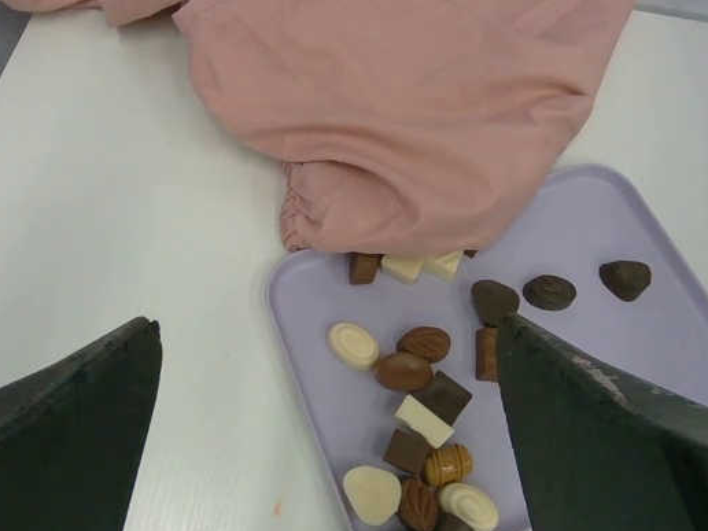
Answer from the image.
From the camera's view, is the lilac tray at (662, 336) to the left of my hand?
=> No.
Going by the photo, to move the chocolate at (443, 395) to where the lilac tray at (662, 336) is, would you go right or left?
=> right
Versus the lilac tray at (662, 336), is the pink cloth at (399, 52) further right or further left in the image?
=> left
